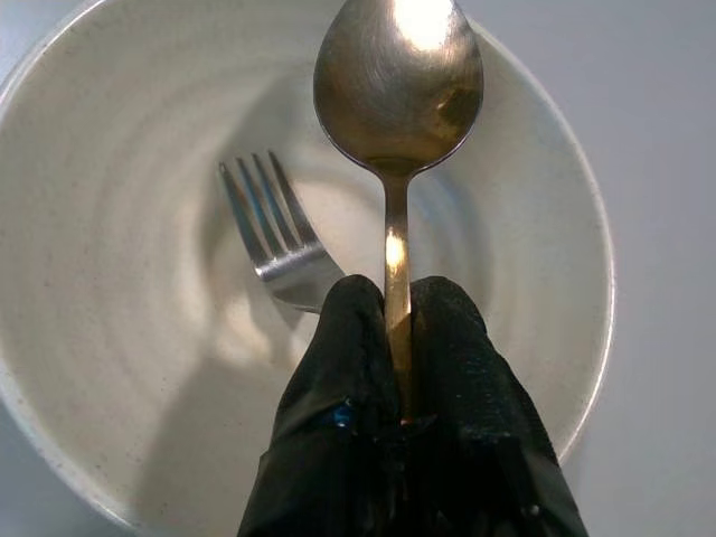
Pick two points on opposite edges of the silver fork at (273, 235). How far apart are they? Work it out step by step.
Real span ≈ 2.2 cm
Endpoints: (248, 250), (306, 216)
Apparent span = √((306 - 248)² + (250 - 216)²) = 67 px
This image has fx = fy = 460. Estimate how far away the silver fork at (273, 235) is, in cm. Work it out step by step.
Depth = focal length · real span / apparent span = 460 · 2.2 / 67 = 15.1 cm
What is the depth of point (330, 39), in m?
0.107
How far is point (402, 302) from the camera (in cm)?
9.2
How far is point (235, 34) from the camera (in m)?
0.123
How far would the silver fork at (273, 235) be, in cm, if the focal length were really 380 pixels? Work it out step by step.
Depth = focal length · real span / apparent span = 380 · 2.2 / 67 = 12.5 cm
